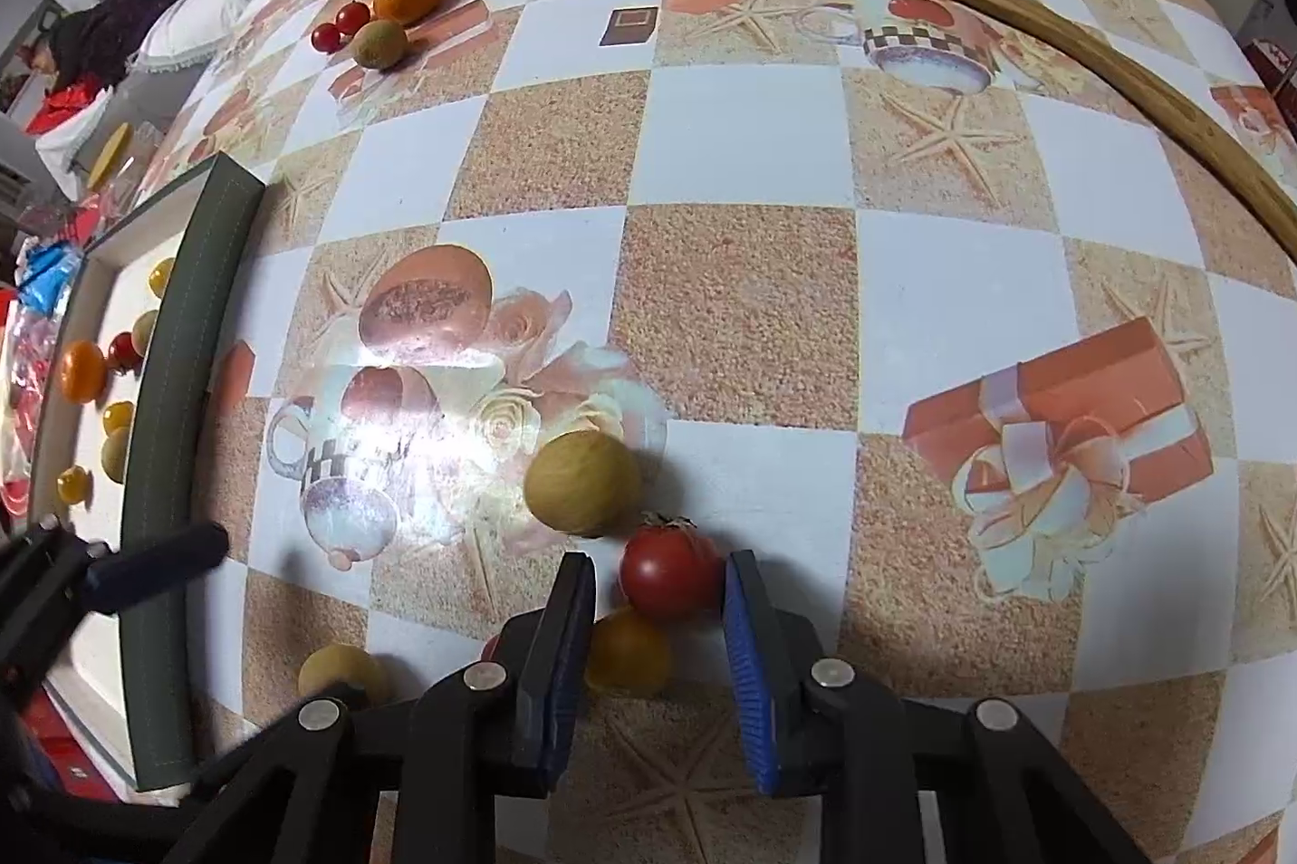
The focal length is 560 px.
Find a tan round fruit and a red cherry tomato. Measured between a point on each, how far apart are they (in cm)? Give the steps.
Tan round fruit: at (583, 481), depth ~ 11.8 cm
Red cherry tomato: at (669, 571), depth ~ 11.1 cm
Gap across the image ~ 2.6 cm
Depth gap = 11.8 - 11.1 = 0.7 cm
Distance = sqrt(gap across the image**2 + depth gap**2) = sqrt(2.6**2 + 0.7**2) = 2.7 cm
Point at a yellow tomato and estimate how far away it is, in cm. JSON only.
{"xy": [629, 653], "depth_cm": 11.1}
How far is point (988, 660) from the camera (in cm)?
10.9
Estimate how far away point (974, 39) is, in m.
0.14
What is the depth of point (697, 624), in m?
0.13
